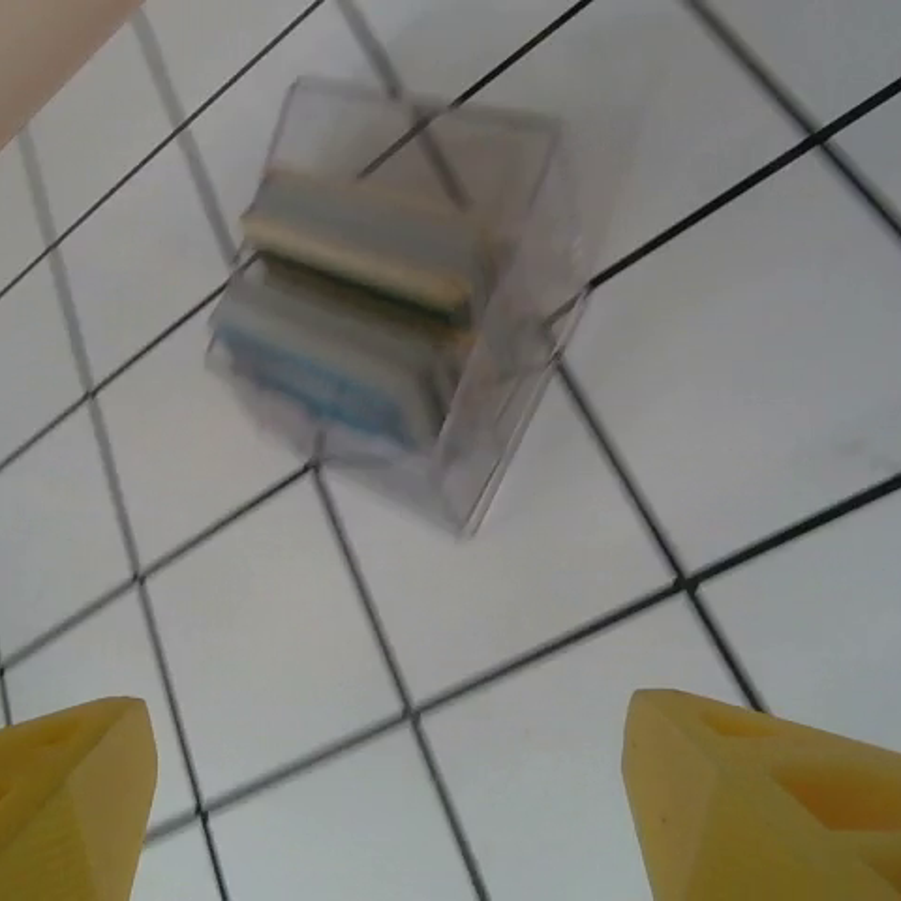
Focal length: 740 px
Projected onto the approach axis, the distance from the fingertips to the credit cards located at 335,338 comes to 14 cm.
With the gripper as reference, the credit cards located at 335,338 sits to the left.
